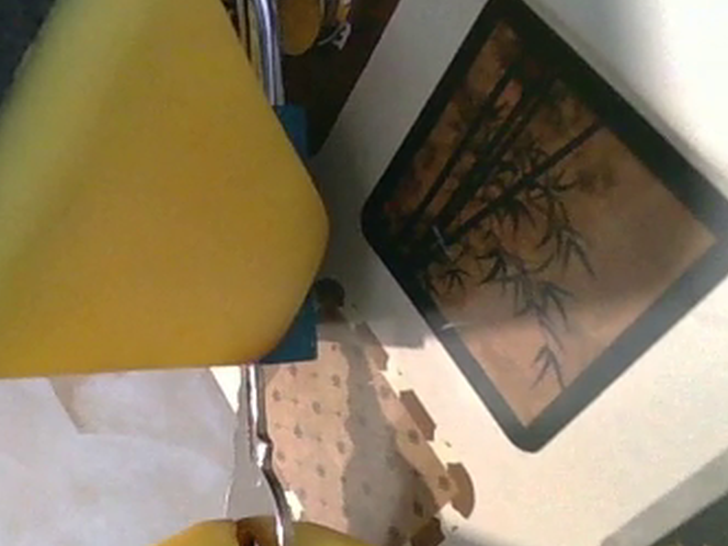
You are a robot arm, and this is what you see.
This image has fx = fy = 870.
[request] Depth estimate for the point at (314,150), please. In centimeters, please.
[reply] 9.2
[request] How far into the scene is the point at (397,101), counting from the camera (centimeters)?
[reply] 8.1
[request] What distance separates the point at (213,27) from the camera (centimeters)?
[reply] 5.7
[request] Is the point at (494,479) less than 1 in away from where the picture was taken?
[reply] No
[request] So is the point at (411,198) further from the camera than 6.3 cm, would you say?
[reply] Yes
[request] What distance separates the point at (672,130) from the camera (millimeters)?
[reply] 60
